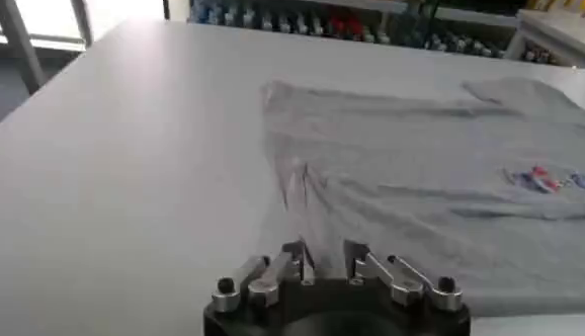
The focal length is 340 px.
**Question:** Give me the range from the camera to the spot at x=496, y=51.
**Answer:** 146.1 cm

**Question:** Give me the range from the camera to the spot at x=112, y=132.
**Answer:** 35.6 cm

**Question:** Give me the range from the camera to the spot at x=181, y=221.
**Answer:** 27.7 cm

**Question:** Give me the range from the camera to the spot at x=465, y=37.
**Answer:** 149.0 cm

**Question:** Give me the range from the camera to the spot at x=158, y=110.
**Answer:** 39.7 cm

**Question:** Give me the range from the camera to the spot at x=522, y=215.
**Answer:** 32.9 cm

